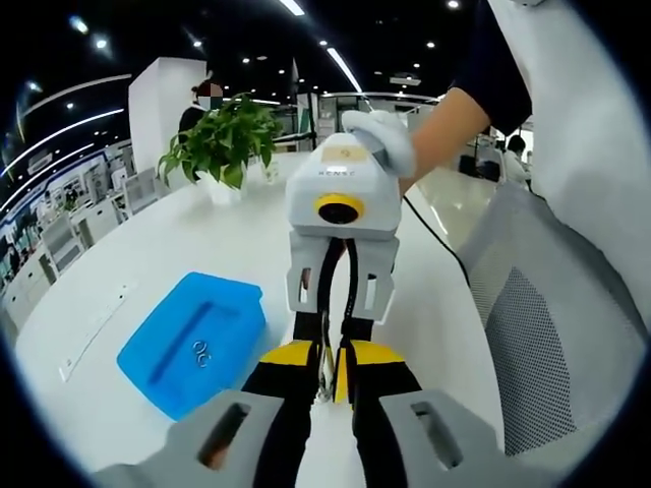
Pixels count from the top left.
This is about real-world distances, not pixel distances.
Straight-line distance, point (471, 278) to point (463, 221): 260 cm.
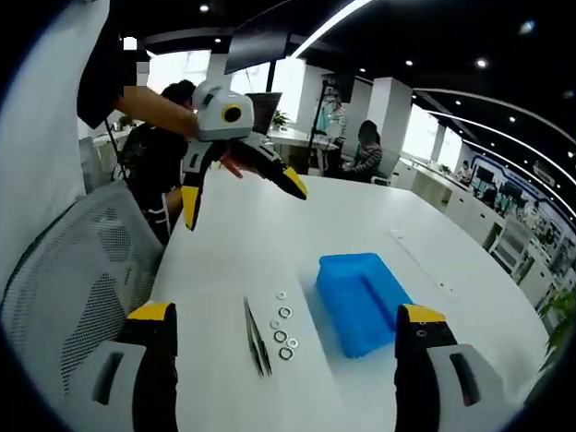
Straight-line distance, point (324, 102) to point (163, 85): 400 cm.
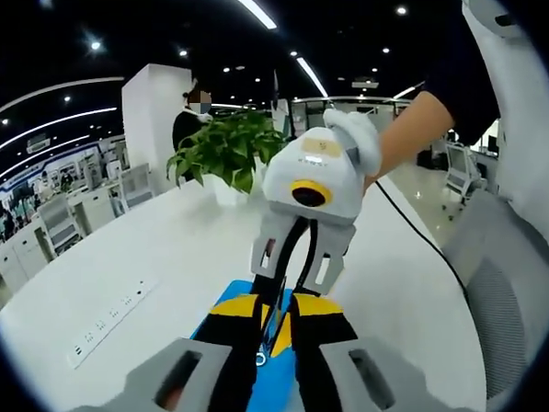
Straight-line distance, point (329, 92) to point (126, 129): 533 cm.
